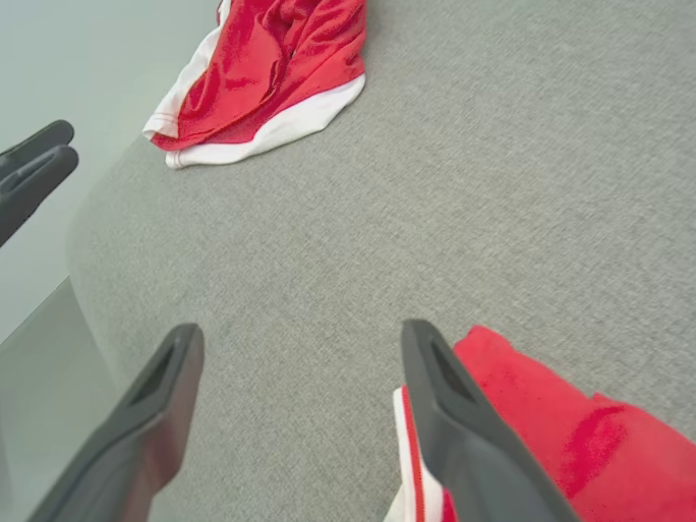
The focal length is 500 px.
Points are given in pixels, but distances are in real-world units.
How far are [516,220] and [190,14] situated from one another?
29.40 inches

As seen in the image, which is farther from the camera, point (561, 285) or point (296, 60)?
point (296, 60)

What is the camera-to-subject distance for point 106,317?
1.257 feet

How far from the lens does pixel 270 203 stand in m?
0.346

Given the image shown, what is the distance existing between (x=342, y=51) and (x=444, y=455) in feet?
1.083

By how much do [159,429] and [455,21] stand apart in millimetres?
361

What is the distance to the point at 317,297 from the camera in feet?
0.941

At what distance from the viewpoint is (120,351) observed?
356mm

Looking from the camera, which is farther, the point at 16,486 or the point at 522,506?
the point at 16,486

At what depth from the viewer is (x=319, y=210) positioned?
1.052 ft

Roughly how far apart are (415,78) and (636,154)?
0.148 metres

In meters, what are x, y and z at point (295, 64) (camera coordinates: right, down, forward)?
(-0.038, -0.140, 0.365)

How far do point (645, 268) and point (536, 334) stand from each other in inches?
1.99

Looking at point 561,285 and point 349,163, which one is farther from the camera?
point 349,163

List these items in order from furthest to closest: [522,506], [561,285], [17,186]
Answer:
[561,285] → [17,186] → [522,506]

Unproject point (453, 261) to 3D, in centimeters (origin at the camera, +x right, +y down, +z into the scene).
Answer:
(5.2, 0.0, 26.0)

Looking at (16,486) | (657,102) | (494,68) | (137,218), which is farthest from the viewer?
(16,486)

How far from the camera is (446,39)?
14.05 inches

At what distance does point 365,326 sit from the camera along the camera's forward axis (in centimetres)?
26.2

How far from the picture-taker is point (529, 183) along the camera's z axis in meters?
0.266

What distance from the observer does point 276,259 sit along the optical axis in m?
0.316

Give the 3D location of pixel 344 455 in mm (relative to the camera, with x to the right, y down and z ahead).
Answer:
(-1, 92, 233)
